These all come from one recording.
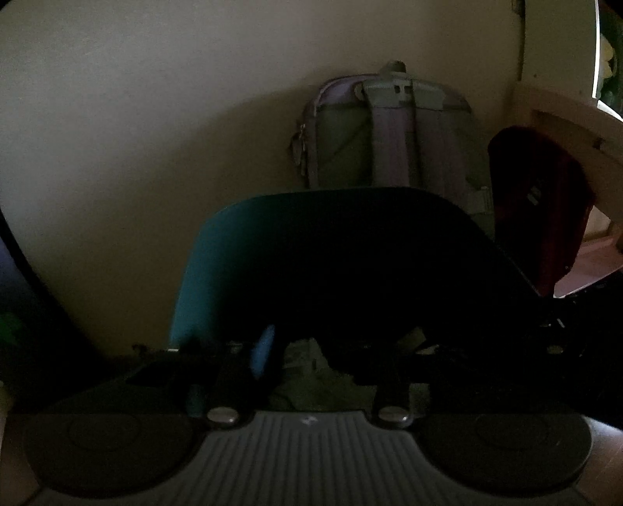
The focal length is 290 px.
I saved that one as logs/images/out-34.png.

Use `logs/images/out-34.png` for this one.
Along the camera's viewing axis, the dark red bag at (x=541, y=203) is 38.6 centimeters out.
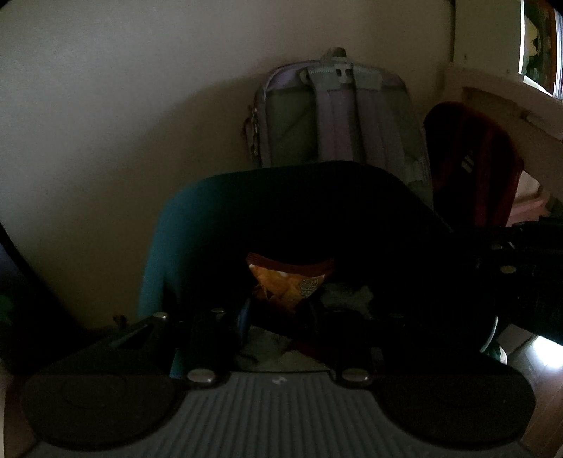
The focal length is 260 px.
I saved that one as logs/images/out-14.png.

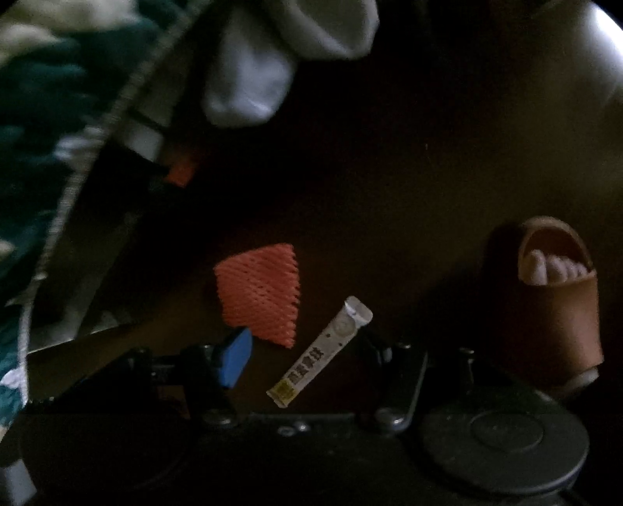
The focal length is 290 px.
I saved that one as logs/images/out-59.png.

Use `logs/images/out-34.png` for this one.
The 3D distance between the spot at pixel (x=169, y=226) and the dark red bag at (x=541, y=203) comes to 72.0 centimeters.
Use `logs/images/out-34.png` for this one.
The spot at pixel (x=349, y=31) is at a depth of 35.9 centimeters.
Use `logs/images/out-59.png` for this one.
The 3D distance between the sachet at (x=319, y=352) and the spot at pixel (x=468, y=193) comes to 19.9 centimeters.
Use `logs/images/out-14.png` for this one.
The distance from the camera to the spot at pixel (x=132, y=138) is 42.7 centimeters.
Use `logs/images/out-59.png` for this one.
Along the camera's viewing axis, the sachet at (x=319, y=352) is 26.6 centimeters out.
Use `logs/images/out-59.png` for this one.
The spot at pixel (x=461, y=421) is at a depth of 5.0 centimeters.
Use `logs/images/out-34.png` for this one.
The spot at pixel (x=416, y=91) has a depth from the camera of 37.3 centimeters.
